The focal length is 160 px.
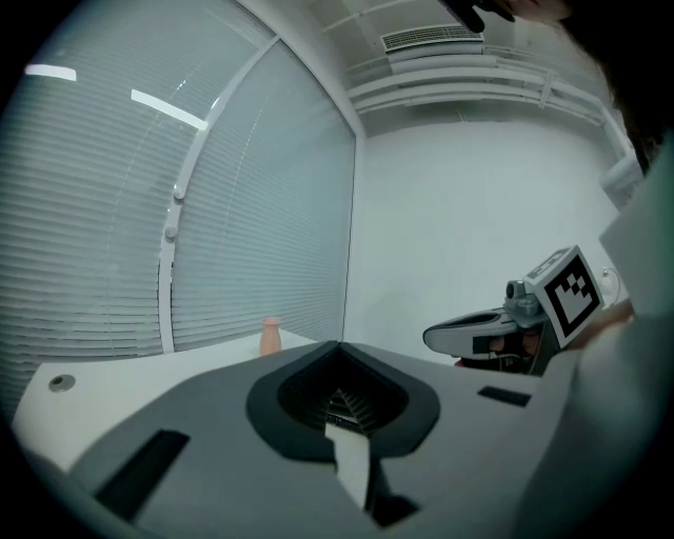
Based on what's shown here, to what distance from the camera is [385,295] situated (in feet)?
3.727

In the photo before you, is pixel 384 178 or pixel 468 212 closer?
pixel 468 212

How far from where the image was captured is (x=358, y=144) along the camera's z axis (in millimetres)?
1325

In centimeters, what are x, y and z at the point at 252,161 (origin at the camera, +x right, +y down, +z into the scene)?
(-33.0, -41.6, 50.5)

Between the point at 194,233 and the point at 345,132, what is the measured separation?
1436mm

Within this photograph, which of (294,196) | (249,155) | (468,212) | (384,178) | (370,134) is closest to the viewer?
(249,155)

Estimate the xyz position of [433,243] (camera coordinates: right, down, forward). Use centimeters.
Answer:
(69.9, -18.1, 105.0)

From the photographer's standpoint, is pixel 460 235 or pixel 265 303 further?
pixel 460 235

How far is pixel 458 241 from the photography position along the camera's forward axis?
97.4 centimetres

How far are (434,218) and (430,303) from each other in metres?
0.638

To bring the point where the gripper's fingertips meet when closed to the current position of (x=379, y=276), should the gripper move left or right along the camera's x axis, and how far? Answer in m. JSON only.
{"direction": "right", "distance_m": 0.313}

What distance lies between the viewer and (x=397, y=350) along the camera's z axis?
40.53 inches

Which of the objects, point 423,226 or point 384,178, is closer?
point 423,226

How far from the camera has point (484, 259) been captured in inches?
34.48

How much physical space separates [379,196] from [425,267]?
2.384 ft

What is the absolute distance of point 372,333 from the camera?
1.129 meters

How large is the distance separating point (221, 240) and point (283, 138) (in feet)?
1.874

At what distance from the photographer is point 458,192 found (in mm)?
1011

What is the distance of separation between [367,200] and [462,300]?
1.103m

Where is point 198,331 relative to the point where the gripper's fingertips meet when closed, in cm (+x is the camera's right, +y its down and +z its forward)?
(-43.2, 13.8, 26.5)

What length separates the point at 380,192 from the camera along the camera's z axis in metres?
1.300

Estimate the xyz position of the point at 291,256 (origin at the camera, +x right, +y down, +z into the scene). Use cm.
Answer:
(-22.0, -5.8, 73.8)

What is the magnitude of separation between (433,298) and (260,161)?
49.39 inches

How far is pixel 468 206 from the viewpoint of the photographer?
96.9 cm

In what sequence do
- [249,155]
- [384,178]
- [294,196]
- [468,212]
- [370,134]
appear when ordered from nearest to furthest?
1. [249,155]
2. [294,196]
3. [468,212]
4. [384,178]
5. [370,134]

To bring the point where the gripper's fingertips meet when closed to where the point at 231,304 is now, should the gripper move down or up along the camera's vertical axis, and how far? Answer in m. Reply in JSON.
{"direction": "down", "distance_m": 0.072}

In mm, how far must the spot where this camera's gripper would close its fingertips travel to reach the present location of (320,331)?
949
